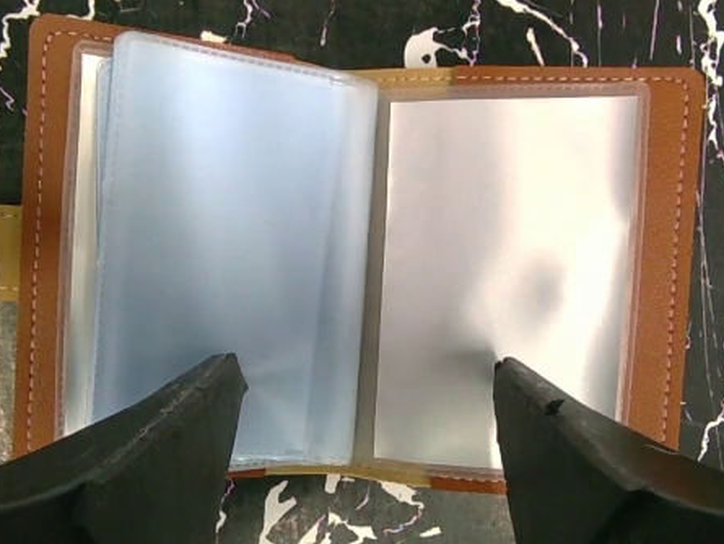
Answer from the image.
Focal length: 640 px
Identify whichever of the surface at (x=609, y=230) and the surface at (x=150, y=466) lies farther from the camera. The surface at (x=609, y=230) is further.
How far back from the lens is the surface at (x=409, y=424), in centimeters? Estimated at 15.6cm.
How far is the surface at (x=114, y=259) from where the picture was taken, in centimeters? Close to 13.8cm.
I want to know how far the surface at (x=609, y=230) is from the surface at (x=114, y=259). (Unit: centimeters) Around 11.2cm.
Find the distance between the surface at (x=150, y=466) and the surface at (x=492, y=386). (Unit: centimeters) Just about 8.6cm.
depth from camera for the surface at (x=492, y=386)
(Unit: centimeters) I'd estimate 15.2cm.
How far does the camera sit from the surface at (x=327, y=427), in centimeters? I'd estimate 15.7cm.
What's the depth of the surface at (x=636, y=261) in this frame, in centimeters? It's about 14.7cm away.
